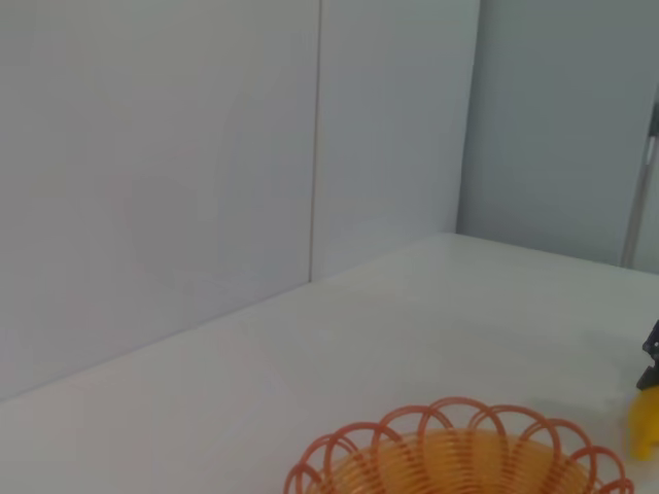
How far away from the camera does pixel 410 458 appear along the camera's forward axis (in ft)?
1.12

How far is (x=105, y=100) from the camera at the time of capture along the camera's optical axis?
44.4 cm

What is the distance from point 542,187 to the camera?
2.884ft

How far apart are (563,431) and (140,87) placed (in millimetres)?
384

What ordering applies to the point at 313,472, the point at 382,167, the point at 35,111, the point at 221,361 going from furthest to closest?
1. the point at 382,167
2. the point at 221,361
3. the point at 35,111
4. the point at 313,472

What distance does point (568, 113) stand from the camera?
2.747 ft

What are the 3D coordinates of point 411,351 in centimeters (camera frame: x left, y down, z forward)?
(-7.6, 8.7, 53.9)

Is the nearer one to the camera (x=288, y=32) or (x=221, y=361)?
(x=221, y=361)

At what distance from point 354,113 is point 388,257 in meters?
0.20

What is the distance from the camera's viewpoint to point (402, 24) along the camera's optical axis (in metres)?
0.72

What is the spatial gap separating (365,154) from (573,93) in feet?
1.04

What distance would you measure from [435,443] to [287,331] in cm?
23.7

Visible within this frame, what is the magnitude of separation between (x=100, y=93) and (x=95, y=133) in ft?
0.09

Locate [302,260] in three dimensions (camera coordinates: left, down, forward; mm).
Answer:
(22, 12, 669)

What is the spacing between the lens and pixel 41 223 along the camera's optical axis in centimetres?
42.8

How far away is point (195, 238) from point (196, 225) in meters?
0.01

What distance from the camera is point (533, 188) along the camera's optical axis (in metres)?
0.89

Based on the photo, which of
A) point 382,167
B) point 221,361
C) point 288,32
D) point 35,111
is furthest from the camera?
point 382,167

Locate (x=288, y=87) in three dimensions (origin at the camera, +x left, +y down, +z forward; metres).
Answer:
(0.032, -0.153, 0.591)

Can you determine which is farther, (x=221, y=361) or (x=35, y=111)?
(x=221, y=361)

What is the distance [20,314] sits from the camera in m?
0.43

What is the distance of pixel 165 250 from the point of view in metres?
0.52
